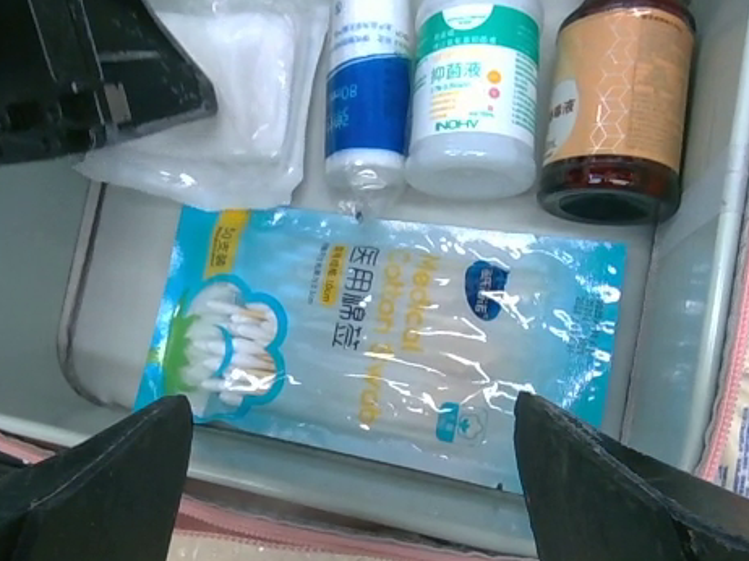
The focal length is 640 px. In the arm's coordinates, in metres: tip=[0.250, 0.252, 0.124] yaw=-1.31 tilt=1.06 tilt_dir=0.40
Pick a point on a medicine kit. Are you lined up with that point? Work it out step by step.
Medicine kit: pixel (4, 375)
Where the gripper would land if lowered vertically: (411, 421)
Offset right in the picture ≈ -0.149 m
Offset up in the picture ≈ 0.017 m
Picture right, in the arm's axes = (cos(yaw), sin(yaw)) = (cos(-1.31), sin(-1.31)) = (0.258, -0.966)
Picture up, in the arm's axes = (-sin(yaw), cos(yaw)) = (0.966, 0.258)
Move = offset right × picture right + offset up × picture up = -0.149 × (0.258, -0.966) + 0.017 × (0.966, 0.258) = (-0.022, 0.148) m
Target = tip + move = (0.250, 0.252) + (-0.022, 0.148) = (0.228, 0.400) m
Distance to move = √((-0.022)² + 0.148²) = 0.150 m
Lined up (within 0.02 m)? 0.150 ≥ 0.02, so no
